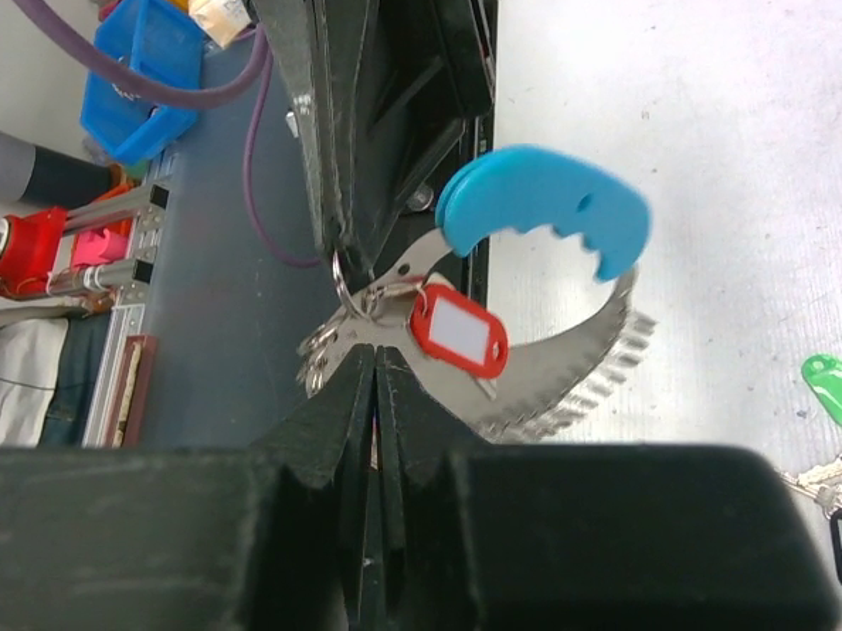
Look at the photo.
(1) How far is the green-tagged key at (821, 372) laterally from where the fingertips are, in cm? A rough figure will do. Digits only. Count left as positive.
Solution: -28
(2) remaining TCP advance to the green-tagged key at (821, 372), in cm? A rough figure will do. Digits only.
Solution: 10
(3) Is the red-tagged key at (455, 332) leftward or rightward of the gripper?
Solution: right
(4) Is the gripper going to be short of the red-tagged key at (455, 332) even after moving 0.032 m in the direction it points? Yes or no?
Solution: no
